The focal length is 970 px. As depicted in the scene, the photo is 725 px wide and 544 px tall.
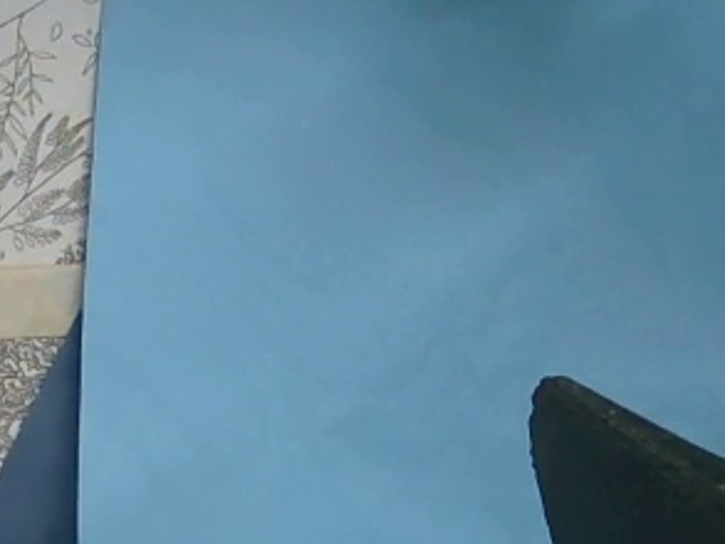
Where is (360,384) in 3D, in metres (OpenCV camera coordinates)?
(-0.002, 0.042, 0.366)

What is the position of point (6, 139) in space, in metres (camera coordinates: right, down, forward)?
(-0.125, -0.046, 0.328)

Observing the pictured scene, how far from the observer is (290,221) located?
1.185 feet

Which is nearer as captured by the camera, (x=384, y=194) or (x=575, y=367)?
(x=384, y=194)

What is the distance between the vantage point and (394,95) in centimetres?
37.8

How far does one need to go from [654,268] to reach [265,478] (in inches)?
7.22

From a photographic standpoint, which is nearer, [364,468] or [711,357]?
[364,468]

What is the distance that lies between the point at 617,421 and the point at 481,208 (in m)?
0.268

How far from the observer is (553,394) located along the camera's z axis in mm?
145

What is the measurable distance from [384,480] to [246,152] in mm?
133

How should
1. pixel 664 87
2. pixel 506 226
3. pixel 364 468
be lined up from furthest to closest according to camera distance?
pixel 664 87 → pixel 506 226 → pixel 364 468

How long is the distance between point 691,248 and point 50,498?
10.84 inches

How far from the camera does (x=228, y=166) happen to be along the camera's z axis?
35.4 cm

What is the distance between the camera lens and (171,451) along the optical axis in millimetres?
334

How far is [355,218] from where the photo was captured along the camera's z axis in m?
0.370

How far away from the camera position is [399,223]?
37.6cm

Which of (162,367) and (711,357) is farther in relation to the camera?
(711,357)

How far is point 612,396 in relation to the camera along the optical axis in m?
0.405

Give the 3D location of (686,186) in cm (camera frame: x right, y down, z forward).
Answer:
(13.3, -3.5, 42.0)

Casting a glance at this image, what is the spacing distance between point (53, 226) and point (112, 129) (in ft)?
0.133

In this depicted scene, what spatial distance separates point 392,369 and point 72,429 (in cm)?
12.1

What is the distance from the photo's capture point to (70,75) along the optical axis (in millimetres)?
337

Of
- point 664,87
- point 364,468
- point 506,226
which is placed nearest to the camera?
point 364,468
